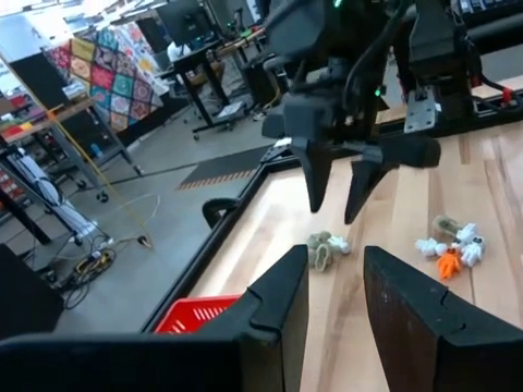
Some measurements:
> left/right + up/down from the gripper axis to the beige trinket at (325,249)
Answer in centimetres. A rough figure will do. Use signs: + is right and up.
[1, -15]
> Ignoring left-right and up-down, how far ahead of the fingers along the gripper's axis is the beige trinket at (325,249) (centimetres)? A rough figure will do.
29
